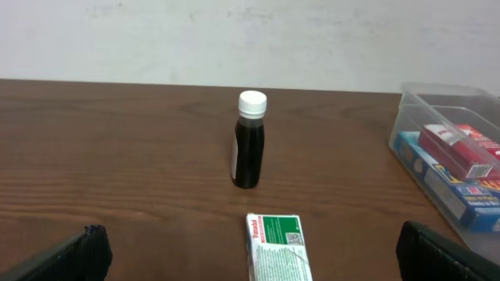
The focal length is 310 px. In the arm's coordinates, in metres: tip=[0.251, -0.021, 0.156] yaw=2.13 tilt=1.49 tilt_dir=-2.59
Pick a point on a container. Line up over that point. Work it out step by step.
Container: at (491, 209)
Going straight down, the gripper lands: below the picture
Offset right in the picture ≈ 0.267 m
Offset up in the picture ≈ 0.163 m
Picture right, in the arm's axes = (cos(yaw), sin(yaw)) = (cos(2.13), sin(2.13)) = (-0.531, 0.848)
Picture up, in the arm's axes = (-sin(yaw), cos(yaw)) = (-0.848, -0.531)
Move = offset right · picture right + offset up · picture up = 0.267 · (-0.531, 0.848) + 0.163 · (-0.848, -0.531) = (-0.280, 0.140) m
Goal = tip + move = (0.251, -0.021) + (-0.280, 0.140) = (-0.029, 0.119) m
Distance to move = √((-0.280)² + 0.140²) = 0.313 m
Already lined up (within 0.02 m)? 0.313 ≥ 0.02, so no
